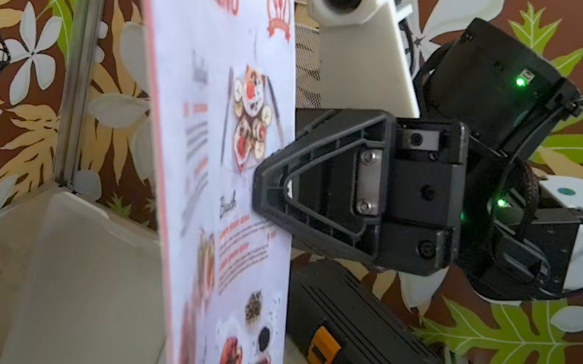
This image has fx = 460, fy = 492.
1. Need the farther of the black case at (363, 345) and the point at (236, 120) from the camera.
The black case at (363, 345) is the farther one.
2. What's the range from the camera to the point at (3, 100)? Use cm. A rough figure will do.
The depth is 63 cm.
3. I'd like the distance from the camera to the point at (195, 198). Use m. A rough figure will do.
0.10 m, roughly.
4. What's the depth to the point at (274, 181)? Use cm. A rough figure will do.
Approximately 18 cm.
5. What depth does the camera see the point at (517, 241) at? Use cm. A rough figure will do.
Roughly 31 cm.
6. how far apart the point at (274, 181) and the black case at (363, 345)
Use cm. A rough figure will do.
Roughly 52 cm in a straight line.
